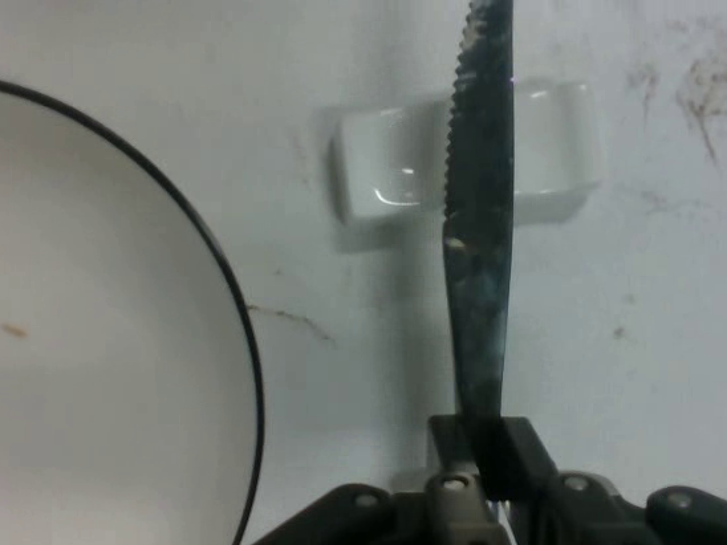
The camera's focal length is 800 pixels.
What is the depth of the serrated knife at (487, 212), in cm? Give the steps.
Actual size ≈ 1.5 cm
Endpoints: (445, 211), (513, 214)
Apparent size = √((513 − 445)² + (214 − 211)²) = 68 px
Distance from the camera = focal length × actual size / apparent size = 800 × 1.5 / 68 = 17.6 cm
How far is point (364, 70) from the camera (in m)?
0.24
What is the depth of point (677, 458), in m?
0.24
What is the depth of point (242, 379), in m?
0.22
